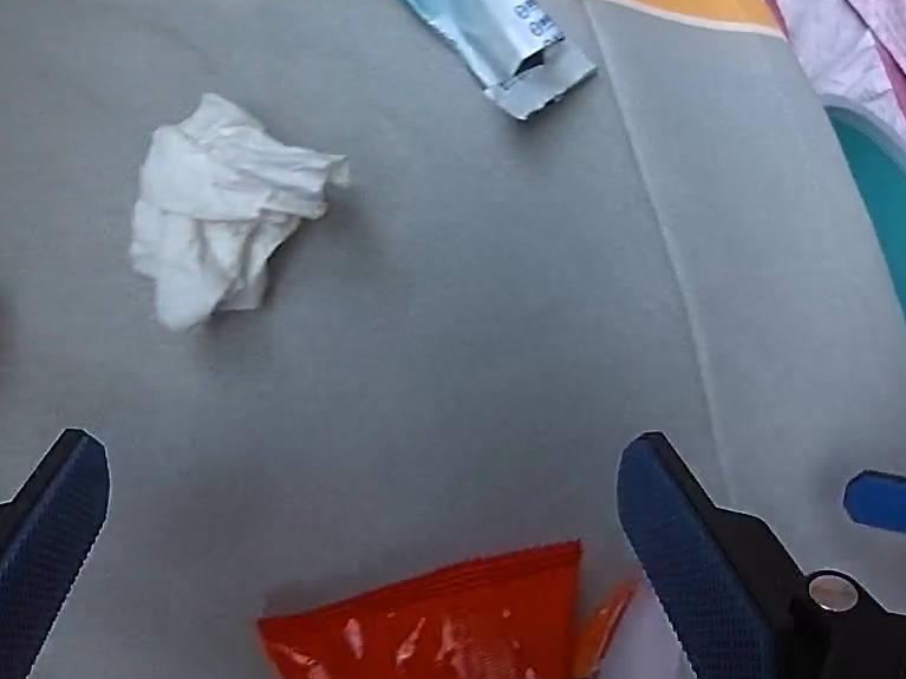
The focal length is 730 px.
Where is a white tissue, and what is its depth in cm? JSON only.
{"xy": [223, 190], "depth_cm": 18.1}
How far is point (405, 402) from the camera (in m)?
0.202
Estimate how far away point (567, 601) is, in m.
0.161
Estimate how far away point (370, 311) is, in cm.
21.0
